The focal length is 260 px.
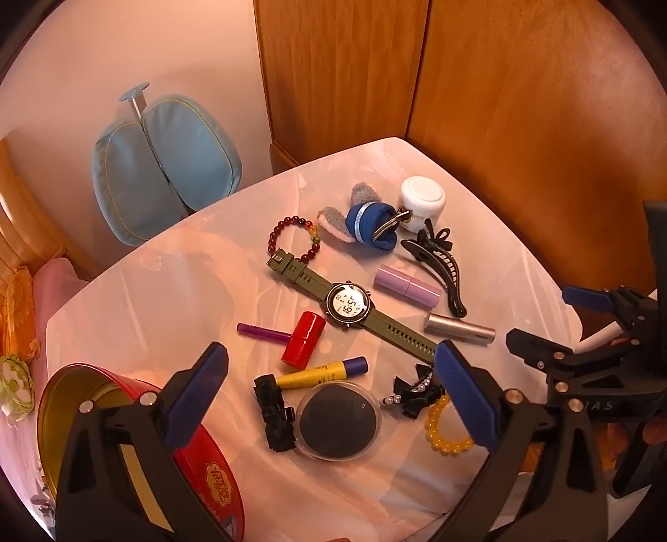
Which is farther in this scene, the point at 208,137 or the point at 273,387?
the point at 208,137

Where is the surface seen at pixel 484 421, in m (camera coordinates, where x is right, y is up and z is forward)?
(0.051, -0.050, 0.064)

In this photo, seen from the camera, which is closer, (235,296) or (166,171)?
(235,296)

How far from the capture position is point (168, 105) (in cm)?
45.7

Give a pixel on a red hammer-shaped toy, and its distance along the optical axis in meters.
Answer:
[302,340], 0.231 meters

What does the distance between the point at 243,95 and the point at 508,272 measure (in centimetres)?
108.6

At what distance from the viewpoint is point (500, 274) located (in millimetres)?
294

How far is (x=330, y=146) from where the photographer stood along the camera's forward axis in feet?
2.275

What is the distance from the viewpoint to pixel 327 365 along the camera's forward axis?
0.226 m

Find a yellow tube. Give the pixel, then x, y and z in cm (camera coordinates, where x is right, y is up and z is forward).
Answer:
(323, 371), at (-0.7, -8.8, 21.8)

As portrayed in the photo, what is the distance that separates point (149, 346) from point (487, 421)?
325 millimetres

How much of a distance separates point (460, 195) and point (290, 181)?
272mm

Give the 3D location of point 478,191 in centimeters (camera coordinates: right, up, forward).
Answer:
(26.7, 14.9, 39.4)

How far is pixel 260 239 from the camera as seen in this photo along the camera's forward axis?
316 mm

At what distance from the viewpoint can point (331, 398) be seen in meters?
0.206

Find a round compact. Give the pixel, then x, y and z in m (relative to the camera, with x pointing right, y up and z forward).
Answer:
(338, 421), at (0.006, -0.128, 0.195)

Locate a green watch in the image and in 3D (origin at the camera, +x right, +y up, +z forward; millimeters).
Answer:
(348, 302), at (18, -30, 264)

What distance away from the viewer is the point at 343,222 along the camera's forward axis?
0.976 ft

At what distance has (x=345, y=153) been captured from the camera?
41.1 centimetres

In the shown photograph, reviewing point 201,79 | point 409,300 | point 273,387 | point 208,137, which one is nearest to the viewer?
point 273,387

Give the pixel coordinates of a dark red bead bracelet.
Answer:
(292, 238)

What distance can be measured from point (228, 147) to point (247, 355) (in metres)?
0.606

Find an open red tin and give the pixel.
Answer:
[59,424]
